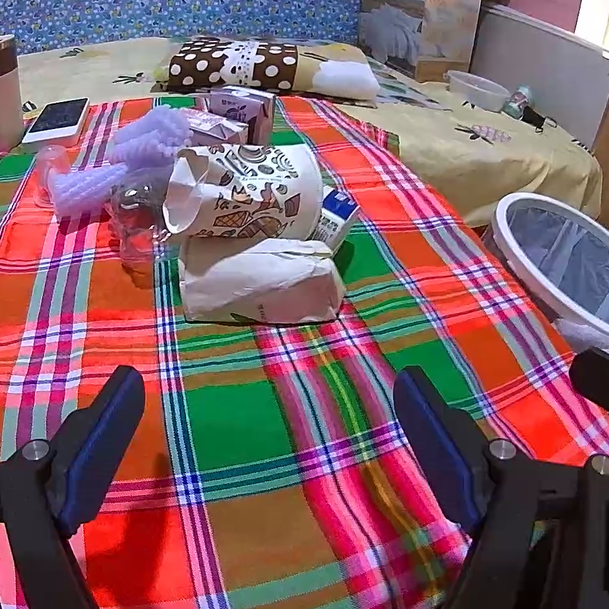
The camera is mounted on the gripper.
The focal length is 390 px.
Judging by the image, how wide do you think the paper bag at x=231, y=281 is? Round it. 4 centimetres
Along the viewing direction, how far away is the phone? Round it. 40 centimetres
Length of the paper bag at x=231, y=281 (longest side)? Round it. 9 centimetres
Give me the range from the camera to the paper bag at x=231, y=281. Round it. 20 centimetres
